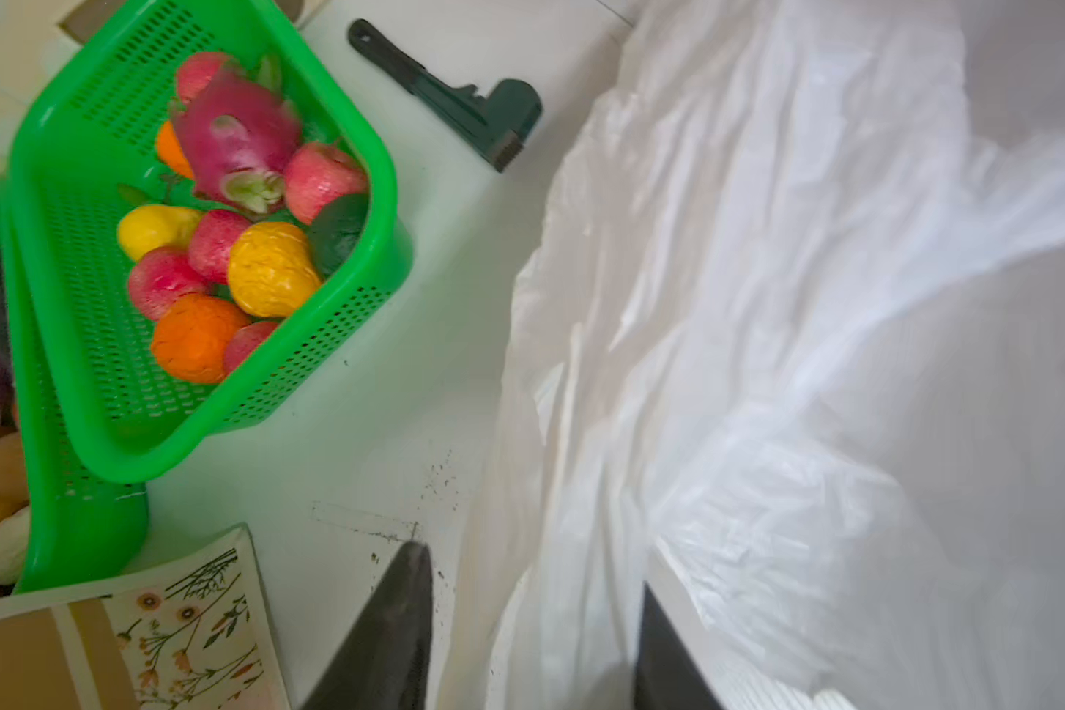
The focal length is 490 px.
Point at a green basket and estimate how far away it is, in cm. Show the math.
Location: (142, 418)
Opposite edges: (42, 328), (341, 91)
Apparent span = √((341 - 42)² + (328 - 91)²) = 382 px
True span ≈ 26.6 cm
Depth = focal length · true span / apparent span = 490 · 26.6 / 382 = 34.1 cm
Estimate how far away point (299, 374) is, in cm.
35.3
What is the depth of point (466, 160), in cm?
39.0
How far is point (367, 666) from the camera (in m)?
0.064
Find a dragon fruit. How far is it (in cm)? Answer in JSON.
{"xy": [239, 135], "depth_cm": 35.3}
